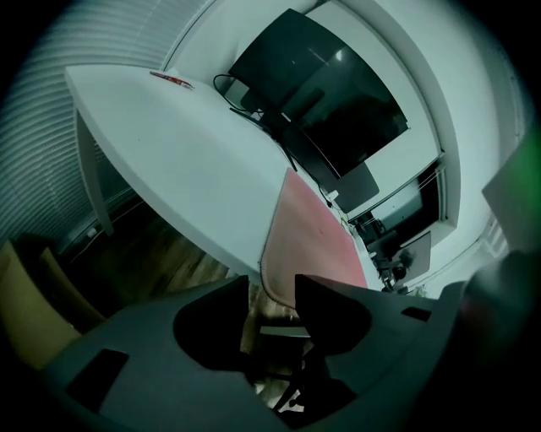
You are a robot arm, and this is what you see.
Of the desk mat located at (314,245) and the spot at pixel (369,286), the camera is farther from the spot at pixel (369,286).
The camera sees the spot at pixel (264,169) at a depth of 27 centimeters.
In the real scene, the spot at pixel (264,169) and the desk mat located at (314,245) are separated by 19 centimeters, point to point.
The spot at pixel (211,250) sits 11 centimeters from the camera.
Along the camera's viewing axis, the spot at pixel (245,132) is 33 centimeters out.
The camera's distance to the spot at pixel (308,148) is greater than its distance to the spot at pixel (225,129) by 30 centimeters.
